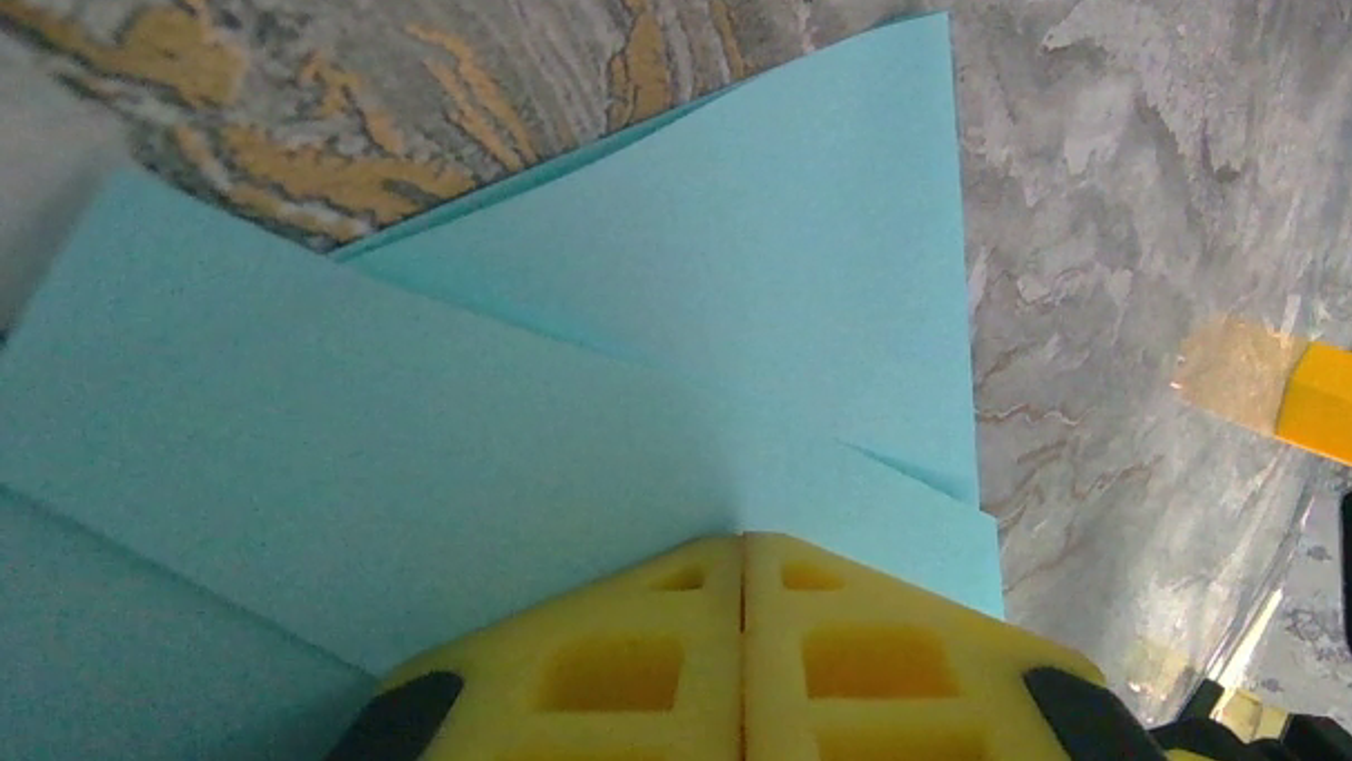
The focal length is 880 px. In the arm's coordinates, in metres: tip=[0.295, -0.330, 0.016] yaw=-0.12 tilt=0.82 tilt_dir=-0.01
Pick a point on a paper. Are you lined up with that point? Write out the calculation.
Paper: pixel (384, 469)
Spot straight below the gripper: (724, 574)
Error right in the image: about -0.034 m
Error up in the image: about 0.030 m
Image right, in the arm's axes = (cos(yaw), sin(yaw)) = (cos(-0.12), sin(-0.12)) = (0.993, -0.120)
Image up, in the arm's axes = (-sin(yaw), cos(yaw)) = (0.120, 0.993)
Move = error right * image right + error up * image up = -0.034 * (0.993, -0.120) + 0.030 * (0.120, 0.993) = (-0.030, 0.034) m
Target = tip + move = (0.295, -0.330) + (-0.030, 0.034) = (0.265, -0.296) m
Distance to move = sqrt((-0.030)^2 + 0.034^2) = 0.045 m
Lined up (within 0.02 m)? 0.045 >= 0.02, so no
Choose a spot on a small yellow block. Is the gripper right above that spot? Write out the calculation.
Small yellow block: pixel (1350, 409)
Spot straight below the gripper: (724, 574)
Error right in the image: about 0.329 m
Error up in the image: about -0.115 m (as if seen from straight overhead; perspective puts the point's pixel above the landing spot)
Image right, in the arm's axes = (cos(yaw), sin(yaw)) = (cos(-0.12), sin(-0.12)) = (0.993, -0.120)
Image up, in the arm's axes = (-sin(yaw), cos(yaw)) = (0.120, 0.993)
Move = error right * image right + error up * image up = 0.329 * (0.993, -0.120) + (-0.115) * (0.120, 0.993) = (0.313, -0.154) m
Target = tip + move = (0.295, -0.330) + (0.313, -0.154) = (0.608, -0.484) m
Distance to move = sqrt(0.313^2 + (-0.154)^2) = 0.349 m
Lined up (within 0.02 m)? 0.349 >= 0.02, so no
